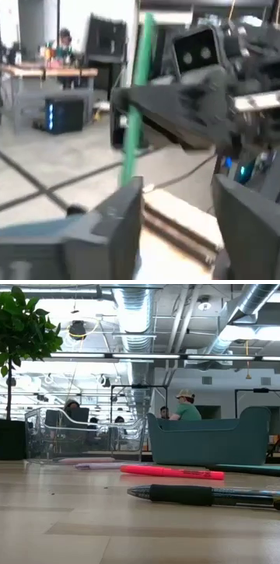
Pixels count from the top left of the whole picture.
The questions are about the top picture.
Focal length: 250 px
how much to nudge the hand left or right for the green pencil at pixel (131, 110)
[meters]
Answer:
left by 0.024
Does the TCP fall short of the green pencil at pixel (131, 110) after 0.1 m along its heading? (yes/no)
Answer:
no
